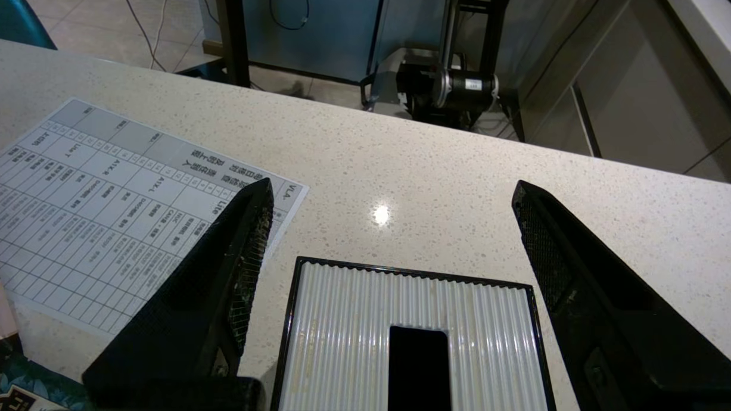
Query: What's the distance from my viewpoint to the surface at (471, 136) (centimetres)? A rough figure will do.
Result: The depth is 51 centimetres.
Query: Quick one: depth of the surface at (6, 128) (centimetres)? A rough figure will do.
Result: Close to 39 centimetres.
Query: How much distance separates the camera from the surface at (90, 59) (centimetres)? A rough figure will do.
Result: Maybe 47 centimetres.
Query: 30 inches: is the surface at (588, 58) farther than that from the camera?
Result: yes
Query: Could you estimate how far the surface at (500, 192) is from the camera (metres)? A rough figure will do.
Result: Looks like 0.46 metres.
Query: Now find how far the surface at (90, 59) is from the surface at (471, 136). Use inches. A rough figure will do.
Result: About 19 inches.
